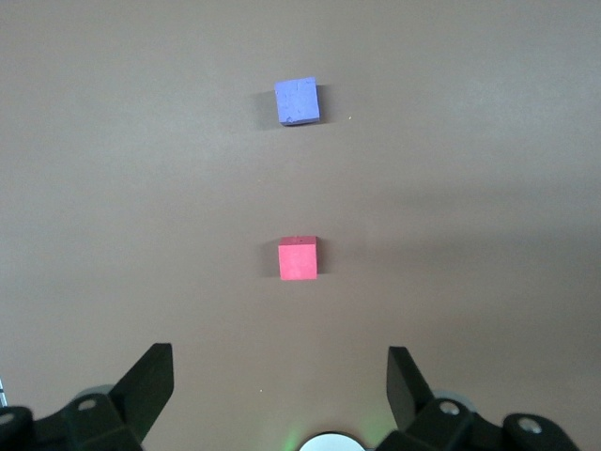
distance camera to the pinkish-red cube at (297, 259) (centimeters)	59.4
the pinkish-red cube at (297, 259) ↔ the purple-blue cube at (297, 101) distance (centimeters)	24.5
spatial distance the surface at (557, 167) to the surface at (33, 125) (centimeters)	89.4
the surface at (33, 125) depth value (centimeters)	62.3
point-to-point distance the surface at (174, 253)–the surface at (80, 215) (centimeters)	18.2
depth at the purple-blue cube at (297, 101) (centimeters)	54.3
